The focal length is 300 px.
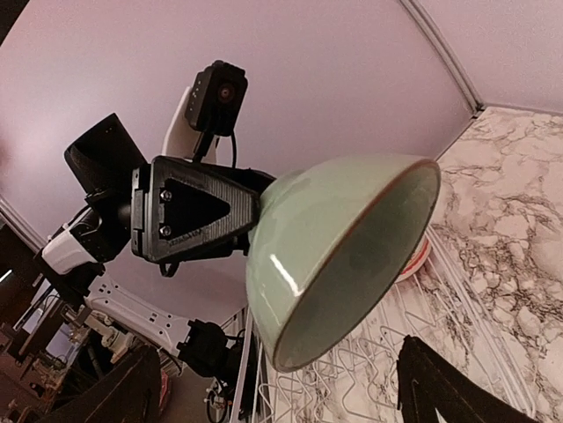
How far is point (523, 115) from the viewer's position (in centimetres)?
42.5

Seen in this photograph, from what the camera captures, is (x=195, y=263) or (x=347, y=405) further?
(x=195, y=263)

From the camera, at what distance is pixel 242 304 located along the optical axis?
74.9 cm

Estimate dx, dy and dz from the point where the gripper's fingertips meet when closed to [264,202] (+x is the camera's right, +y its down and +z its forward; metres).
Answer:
(-0.006, -0.055, 0.051)

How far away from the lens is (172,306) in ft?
2.42

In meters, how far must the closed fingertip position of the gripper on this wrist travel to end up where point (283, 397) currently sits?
0.41

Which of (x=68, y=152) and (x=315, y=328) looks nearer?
(x=315, y=328)

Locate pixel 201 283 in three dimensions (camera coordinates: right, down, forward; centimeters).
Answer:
(-18.1, 18.3, 72.1)

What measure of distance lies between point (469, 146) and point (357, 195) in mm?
563

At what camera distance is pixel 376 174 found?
0.329 ft

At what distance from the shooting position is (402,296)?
40.8 cm

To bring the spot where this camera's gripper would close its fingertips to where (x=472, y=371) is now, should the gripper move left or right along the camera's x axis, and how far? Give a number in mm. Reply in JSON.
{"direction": "right", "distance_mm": 214}

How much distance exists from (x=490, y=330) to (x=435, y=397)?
29.4 centimetres

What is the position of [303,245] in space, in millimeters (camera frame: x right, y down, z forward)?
(9, 12, 96)

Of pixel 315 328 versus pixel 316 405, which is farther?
pixel 316 405

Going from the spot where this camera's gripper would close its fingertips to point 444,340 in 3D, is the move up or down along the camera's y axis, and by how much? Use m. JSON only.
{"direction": "down", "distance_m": 0.107}

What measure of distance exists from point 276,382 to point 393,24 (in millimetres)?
739

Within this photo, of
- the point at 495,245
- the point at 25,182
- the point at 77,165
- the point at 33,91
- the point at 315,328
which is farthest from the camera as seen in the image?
the point at 25,182

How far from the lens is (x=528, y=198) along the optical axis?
32.7cm

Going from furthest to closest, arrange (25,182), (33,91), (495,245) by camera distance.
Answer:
(25,182), (33,91), (495,245)

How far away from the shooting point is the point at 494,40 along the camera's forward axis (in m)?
0.40

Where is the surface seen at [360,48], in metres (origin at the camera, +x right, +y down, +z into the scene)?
(0.179, -0.333, 0.555)

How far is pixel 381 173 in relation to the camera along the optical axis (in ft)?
0.33

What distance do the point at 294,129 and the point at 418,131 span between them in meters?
0.29

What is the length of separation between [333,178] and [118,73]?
1.972 feet

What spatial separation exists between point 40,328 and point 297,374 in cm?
84.4

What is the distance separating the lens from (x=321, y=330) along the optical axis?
14.9 centimetres
